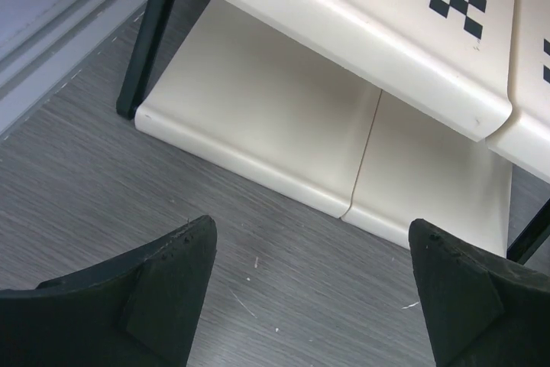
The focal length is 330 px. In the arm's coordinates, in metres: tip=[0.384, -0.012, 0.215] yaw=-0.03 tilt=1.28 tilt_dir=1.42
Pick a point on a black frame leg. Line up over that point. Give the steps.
Black frame leg: at (131, 93)
Spot straight below the gripper: (234, 274)
Error right in the image ≈ -0.117 m
Error up in the image ≈ 0.155 m
Image right, in the arm's axes = (cos(yaw), sin(yaw)) = (cos(-0.03), sin(-0.03)) = (1.000, -0.030)
Image up, in the arm's axes = (-sin(yaw), cos(yaw)) = (0.030, 1.000)
Move = error right × image right + error up × image up = -0.117 × (1.000, -0.030) + 0.155 × (0.030, 1.000) = (-0.112, 0.159) m
Goal = tip + move = (0.384, -0.012) + (-0.112, 0.159) = (0.272, 0.147) m
Length of the move = √((-0.112)² + 0.159²) = 0.194 m
Lined up already (within 0.02 m)? 0.194 ≥ 0.02, so no
